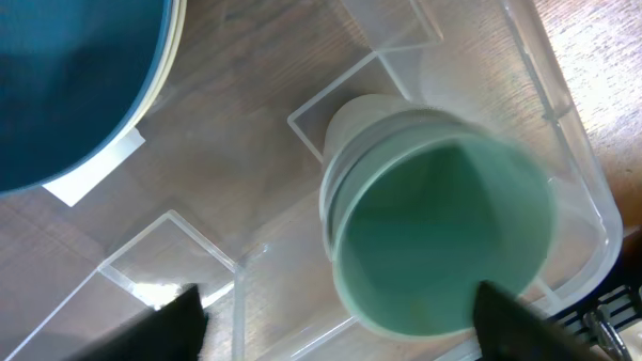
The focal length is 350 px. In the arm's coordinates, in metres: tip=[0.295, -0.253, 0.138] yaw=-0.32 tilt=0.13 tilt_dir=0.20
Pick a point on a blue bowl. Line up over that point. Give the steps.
Blue bowl: pixel (83, 32)
Going straight down, the gripper lands at: (316, 145)
Error right in the image: about -0.112 m
Error up in the image: about 0.068 m
Image right, in the arm's axes = (cos(yaw), sin(yaw)) = (cos(-0.32), sin(-0.32)) = (0.949, -0.315)
Image up, in the arm's axes = (-sin(yaw), cos(yaw)) = (0.315, 0.949)
Move = error right * image right + error up * image up = -0.112 * (0.949, -0.315) + 0.068 * (0.315, 0.949) = (-0.085, 0.100) m
Target = tip + move = (0.295, -0.253) + (-0.085, 0.100) = (0.210, -0.153) m
Distance to move = sqrt((-0.085)^2 + 0.100^2) = 0.131 m
Lined up before the move (within 0.02 m)? 0.131 >= 0.02, so no
